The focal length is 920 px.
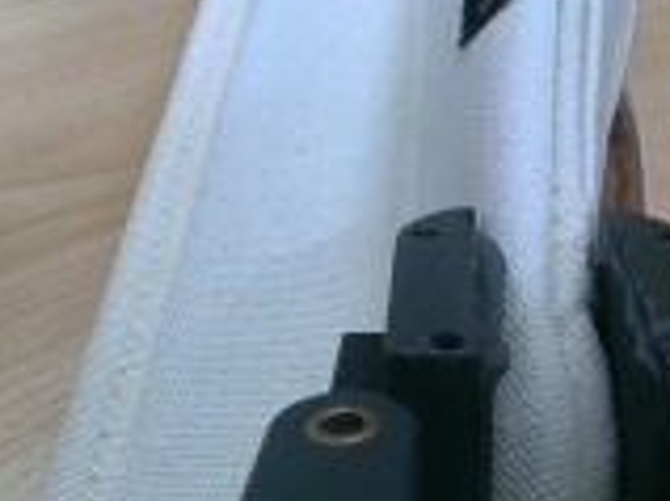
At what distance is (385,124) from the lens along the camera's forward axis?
21.7cm

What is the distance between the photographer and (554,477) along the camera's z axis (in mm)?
95

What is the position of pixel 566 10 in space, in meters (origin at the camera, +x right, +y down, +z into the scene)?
(0.035, -0.036, 0.137)

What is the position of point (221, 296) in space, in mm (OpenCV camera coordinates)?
(-22, 10, 192)

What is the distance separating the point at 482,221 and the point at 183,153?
0.110 meters

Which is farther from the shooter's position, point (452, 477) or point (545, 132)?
point (545, 132)

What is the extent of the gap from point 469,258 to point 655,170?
6.55 inches

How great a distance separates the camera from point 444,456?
8.3 cm

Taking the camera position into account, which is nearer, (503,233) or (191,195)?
(503,233)

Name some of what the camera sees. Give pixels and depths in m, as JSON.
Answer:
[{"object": "pencil case", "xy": [326, 221], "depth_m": 0.202}]

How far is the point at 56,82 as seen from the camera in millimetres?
231

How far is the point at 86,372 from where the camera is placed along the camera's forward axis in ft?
0.600

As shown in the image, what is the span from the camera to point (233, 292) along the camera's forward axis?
0.193 metres

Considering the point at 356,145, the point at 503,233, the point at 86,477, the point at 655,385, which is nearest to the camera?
the point at 655,385

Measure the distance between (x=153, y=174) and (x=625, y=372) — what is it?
0.460ft

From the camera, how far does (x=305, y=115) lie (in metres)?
0.219

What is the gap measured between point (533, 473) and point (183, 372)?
0.100m

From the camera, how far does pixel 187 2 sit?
0.255 m
